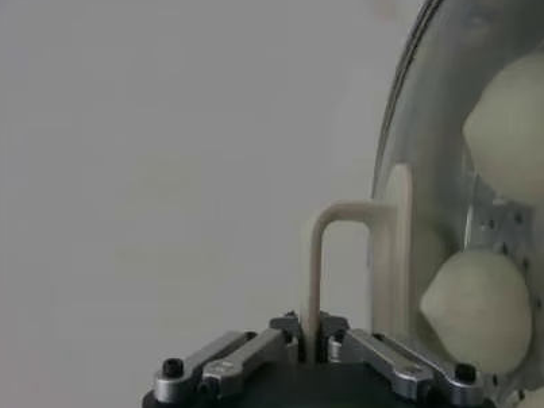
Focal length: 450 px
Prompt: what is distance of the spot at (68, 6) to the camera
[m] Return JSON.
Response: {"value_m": 0.510}

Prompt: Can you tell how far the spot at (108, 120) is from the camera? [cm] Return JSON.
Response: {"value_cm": 50.1}

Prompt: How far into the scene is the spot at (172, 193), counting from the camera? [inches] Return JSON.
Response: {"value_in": 19.6}

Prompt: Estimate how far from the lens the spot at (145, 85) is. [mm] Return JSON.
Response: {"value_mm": 507}

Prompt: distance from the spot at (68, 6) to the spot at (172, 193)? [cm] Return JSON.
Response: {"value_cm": 24.3}

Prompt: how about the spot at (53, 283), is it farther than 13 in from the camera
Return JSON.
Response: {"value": true}

